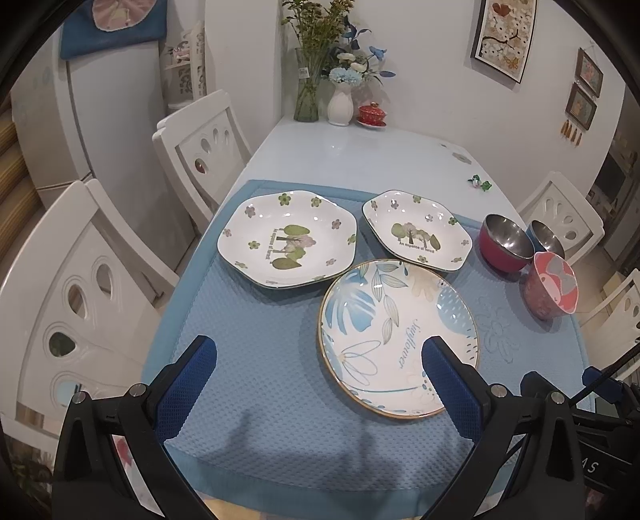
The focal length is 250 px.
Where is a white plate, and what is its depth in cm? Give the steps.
Position in the image: (292, 239)
Endpoints: (219, 250), (357, 228)
Span in the image = √((357 - 219)² + (250 - 228)²) = 140 px
Actual span ≈ 19.0 cm
Distance from the camera = focal length · actual span / span in the image = 250 · 19.0 / 140 = 33.9 cm
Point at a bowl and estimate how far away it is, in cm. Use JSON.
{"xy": [510, 253], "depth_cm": 30.8}
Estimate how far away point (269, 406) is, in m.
0.212
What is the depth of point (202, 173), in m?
0.473
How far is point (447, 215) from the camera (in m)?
0.401
